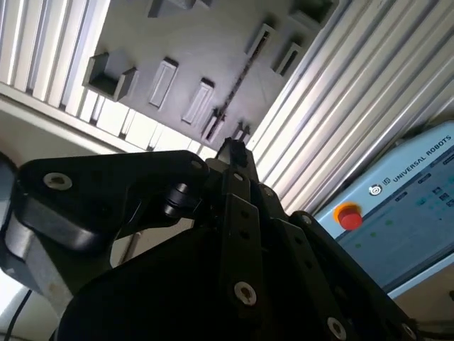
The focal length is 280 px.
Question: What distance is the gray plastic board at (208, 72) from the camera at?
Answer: 32.2 centimeters

